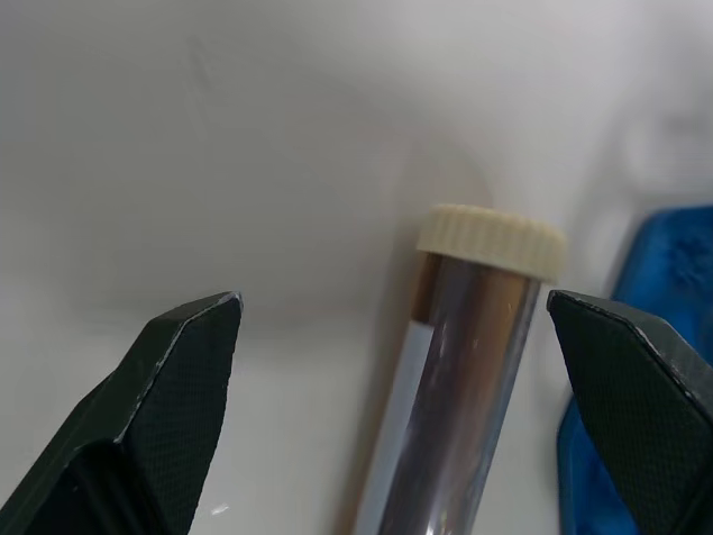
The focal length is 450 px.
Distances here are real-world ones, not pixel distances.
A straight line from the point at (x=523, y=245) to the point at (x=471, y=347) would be 2.8 centimeters long.
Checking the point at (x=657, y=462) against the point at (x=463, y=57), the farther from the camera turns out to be the point at (x=463, y=57).
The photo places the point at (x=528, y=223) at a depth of 10.8 centimeters.
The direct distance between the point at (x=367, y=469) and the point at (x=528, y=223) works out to 8.1 centimeters.
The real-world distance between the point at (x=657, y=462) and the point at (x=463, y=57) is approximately 10.8 centimeters.
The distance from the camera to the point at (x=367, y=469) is 12.5 centimeters.
